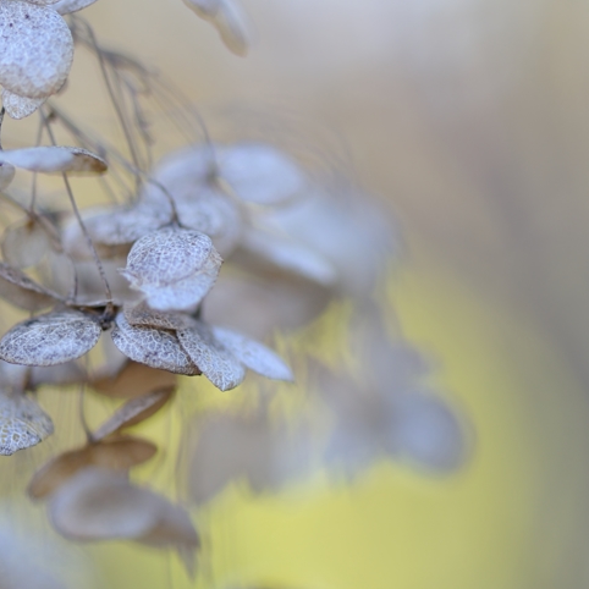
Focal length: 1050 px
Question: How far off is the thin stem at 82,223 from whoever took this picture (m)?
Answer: Maybe 0.138m.

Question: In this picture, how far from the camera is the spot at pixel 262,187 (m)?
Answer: It's roughly 0.179m from the lens.

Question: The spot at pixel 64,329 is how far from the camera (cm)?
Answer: Somewhere near 12.5cm.

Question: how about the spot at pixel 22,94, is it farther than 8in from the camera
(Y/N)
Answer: N

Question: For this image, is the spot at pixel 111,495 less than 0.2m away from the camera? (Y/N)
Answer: Y

